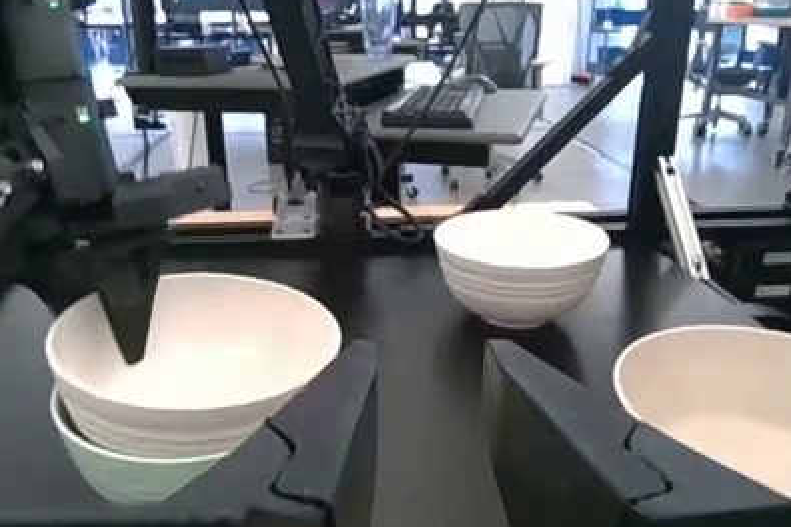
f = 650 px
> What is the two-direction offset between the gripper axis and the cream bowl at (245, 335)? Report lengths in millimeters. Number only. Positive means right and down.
(-91, 127)
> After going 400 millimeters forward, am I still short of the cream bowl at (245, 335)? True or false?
False.
